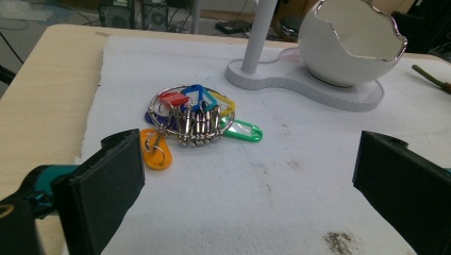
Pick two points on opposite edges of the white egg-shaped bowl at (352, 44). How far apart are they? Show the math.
Physical size ≈ 13.8 cm
Edge pixels: (298, 43), (406, 43)
Size in pixels = 406 − 298 = 108 px
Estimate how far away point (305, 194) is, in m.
0.20
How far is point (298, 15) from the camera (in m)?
2.15
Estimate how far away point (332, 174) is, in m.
0.22
